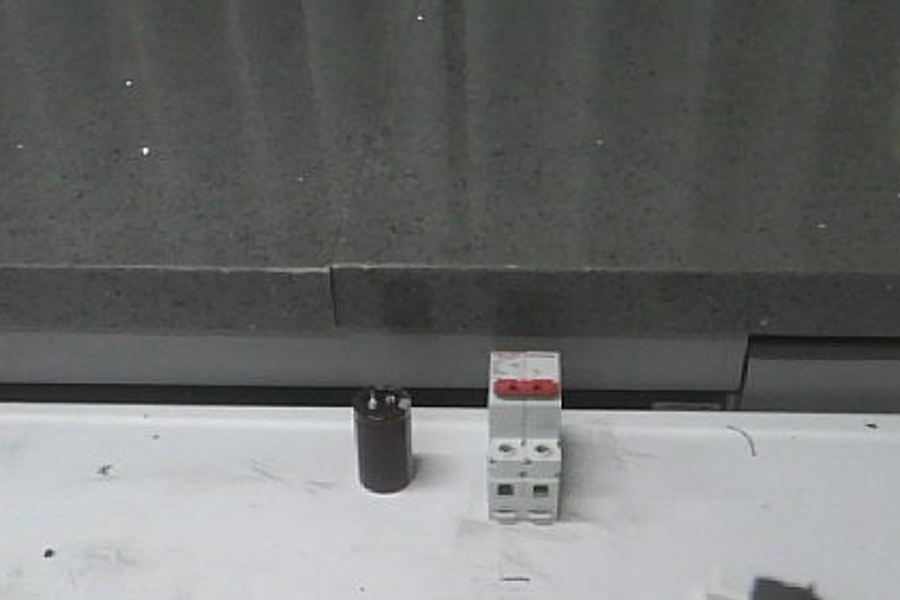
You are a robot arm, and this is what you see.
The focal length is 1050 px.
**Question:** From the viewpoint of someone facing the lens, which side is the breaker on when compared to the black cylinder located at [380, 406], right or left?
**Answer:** left

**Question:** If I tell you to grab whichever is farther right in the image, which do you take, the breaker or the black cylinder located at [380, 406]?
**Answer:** the breaker

